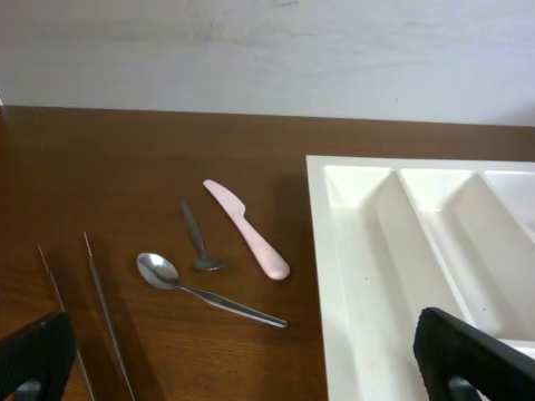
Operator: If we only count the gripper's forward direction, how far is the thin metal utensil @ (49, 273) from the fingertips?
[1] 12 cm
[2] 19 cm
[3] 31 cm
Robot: 2
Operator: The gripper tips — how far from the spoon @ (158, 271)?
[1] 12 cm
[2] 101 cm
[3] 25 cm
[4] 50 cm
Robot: 3
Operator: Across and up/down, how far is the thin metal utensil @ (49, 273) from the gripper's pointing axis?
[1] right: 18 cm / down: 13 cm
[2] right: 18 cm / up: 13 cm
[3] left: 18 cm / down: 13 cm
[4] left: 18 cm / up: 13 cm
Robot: 3
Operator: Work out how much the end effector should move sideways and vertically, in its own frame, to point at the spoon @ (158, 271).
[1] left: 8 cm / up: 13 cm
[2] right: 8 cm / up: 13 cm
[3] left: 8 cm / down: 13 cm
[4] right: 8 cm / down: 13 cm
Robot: 3
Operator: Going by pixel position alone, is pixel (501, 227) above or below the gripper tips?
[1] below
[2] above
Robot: 2
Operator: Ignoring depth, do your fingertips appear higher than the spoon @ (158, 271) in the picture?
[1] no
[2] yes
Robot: 1
